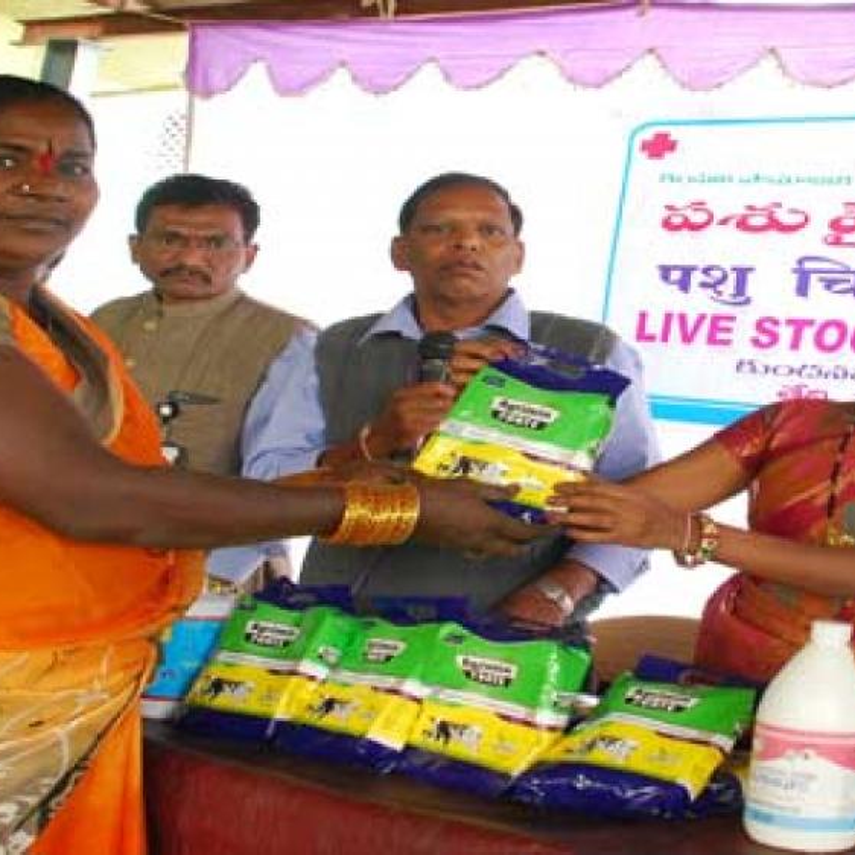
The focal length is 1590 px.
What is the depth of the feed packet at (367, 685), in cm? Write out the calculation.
Endpoints: (433, 622), (324, 760)
Actual span ≈ 21.1 cm
Apparent span = sqrt((433 - 324)^2 + (760 - 622)^2) = 176 px
Distance from the camera = focal length * actual span / apparent span = 1590 * 21.1 / 176 = 190.6 cm
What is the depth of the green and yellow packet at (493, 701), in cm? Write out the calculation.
Endpoints: (520, 640), (476, 794)
Actual span ≈ 18.5 cm
Apparent span = sqrt((520 - 476)^2 + (794 - 640)^2) = 160 px
Distance from the camera = focal length * actual span / apparent span = 1590 * 18.5 / 160 = 183.8 cm
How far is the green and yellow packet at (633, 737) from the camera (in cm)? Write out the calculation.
Endpoints: (518, 776), (737, 800)
Actual span ≈ 24.0 cm
Apparent span = sqrt((737 - 518)^2 + (800 - 776)^2) = 220 px
Distance from the camera = focal length * actual span / apparent span = 1590 * 24.0 / 220 = 173.5 cm
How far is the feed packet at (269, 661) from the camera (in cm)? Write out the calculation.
Endpoints: (322, 588), (211, 736)
Actual span ≈ 23.6 cm
Apparent span = sqrt((322 - 211)^2 + (736 - 588)^2) = 185 px
Distance from the camera = focal length * actual span / apparent span = 1590 * 23.6 / 185 = 202.8 cm
